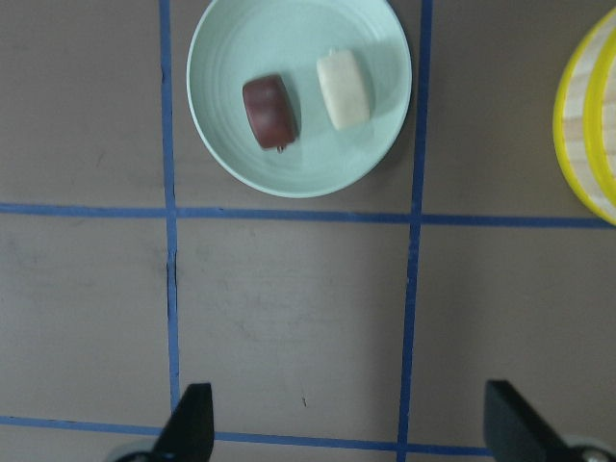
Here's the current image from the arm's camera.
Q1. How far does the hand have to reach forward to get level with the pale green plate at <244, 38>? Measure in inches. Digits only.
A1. 10.6

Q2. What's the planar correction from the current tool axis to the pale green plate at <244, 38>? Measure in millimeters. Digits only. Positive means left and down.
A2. [73, -208]

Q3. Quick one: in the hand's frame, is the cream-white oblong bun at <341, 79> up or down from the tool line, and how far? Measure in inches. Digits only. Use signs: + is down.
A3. -6.5

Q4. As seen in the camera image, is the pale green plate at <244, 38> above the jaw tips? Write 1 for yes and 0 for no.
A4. 1

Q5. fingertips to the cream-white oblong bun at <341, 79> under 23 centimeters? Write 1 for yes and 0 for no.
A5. 0

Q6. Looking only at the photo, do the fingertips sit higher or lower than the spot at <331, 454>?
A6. higher

